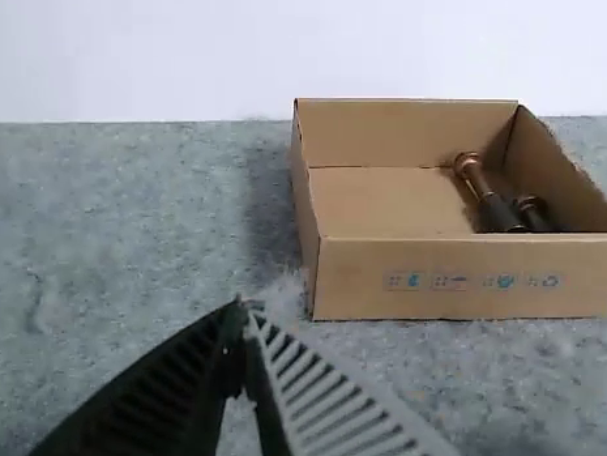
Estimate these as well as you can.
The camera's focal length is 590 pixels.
Query: What's the camera depth reading for the point at [441, 316] (cm)?
Result: 29.7
Query: Does the point at [505, 341] or the point at [269, 116] sit farther from the camera?
Result: point at [269, 116]
Query: How far from the camera would you say the point at [122, 177] is (cm)?
Result: 39.4
Query: Is the point at [272, 356] nearer to the camera than the point at [580, 268], or the other way round?
Result: point at [272, 356]
